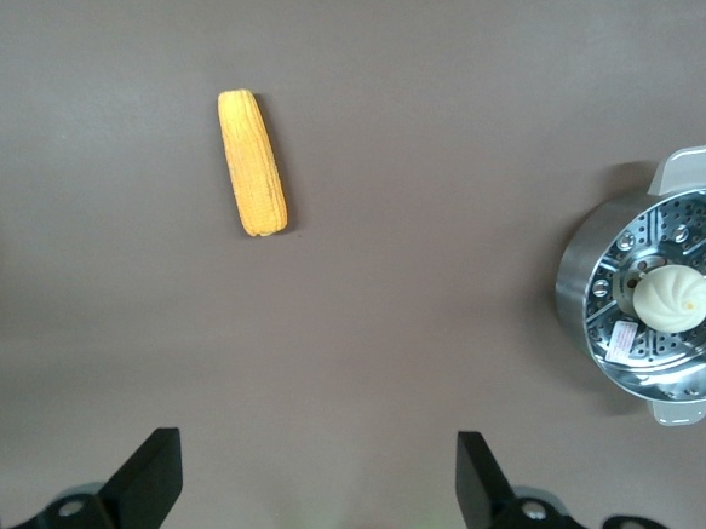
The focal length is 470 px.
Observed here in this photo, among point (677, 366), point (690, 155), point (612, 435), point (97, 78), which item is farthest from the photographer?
point (612, 435)

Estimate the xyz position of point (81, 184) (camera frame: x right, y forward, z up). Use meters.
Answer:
(-0.315, 0.543, 0.093)

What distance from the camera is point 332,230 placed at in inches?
21.70

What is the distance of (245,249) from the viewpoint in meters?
0.559

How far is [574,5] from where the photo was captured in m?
0.488

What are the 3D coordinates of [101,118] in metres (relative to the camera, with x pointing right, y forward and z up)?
(-0.282, 0.524, 0.164)

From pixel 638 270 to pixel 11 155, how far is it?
729 mm

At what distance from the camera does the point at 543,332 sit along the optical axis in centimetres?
57.8

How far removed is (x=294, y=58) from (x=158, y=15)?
0.494 ft

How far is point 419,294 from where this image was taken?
1.866ft

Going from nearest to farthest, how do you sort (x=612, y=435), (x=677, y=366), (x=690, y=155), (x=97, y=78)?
(x=690, y=155) → (x=97, y=78) → (x=677, y=366) → (x=612, y=435)

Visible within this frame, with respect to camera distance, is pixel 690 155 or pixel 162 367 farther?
pixel 162 367

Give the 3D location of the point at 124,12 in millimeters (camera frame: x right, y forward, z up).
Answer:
(-243, 497, 267)

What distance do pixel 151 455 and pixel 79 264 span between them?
520 millimetres

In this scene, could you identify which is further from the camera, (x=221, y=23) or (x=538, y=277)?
(x=538, y=277)

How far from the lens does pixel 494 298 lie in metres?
0.568

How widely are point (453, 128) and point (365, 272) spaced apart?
0.631ft

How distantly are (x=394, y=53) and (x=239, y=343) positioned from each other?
384 mm

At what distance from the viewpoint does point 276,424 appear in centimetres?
61.4

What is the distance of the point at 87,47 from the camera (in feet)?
1.660

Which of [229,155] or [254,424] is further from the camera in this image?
[254,424]

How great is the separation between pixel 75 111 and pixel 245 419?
42.1cm

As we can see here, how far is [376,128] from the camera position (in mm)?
522
